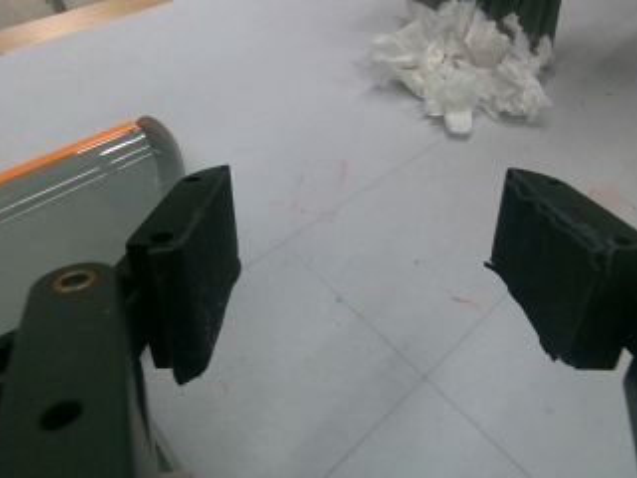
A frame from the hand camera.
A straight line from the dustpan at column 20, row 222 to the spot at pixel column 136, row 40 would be 20 cm long.
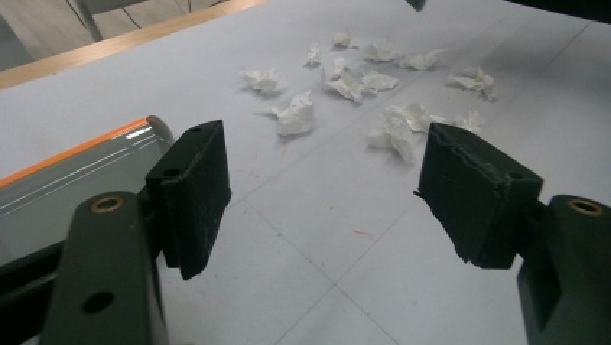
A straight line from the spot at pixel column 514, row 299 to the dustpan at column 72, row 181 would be 32 cm long.
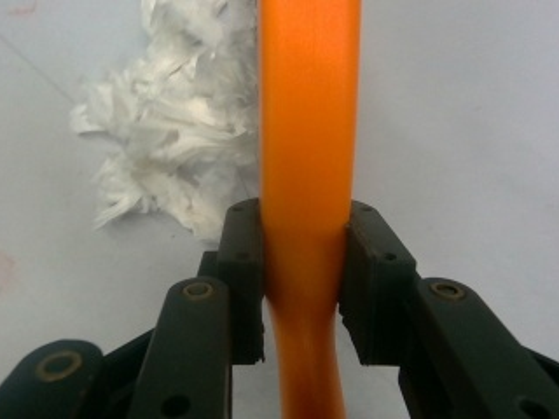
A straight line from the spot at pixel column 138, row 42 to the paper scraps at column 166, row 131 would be 5 cm long.
